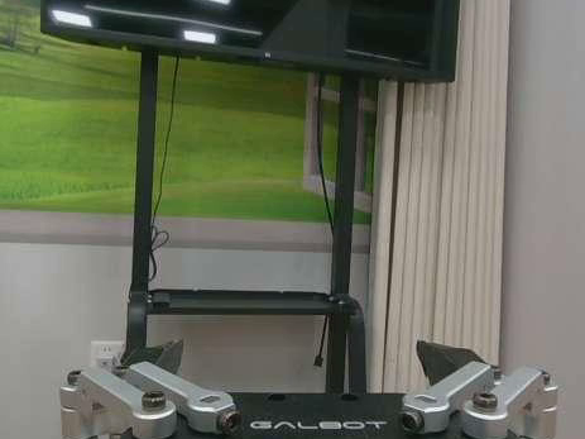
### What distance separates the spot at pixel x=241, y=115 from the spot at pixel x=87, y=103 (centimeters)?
40.4cm.

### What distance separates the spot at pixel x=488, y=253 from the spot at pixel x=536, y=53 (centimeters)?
54.5cm.

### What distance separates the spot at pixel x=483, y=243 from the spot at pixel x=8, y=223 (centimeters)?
126.2cm.

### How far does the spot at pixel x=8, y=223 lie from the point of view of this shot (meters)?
1.243m.

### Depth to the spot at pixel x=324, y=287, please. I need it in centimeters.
143.5cm.

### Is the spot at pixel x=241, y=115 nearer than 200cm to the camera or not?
Yes.

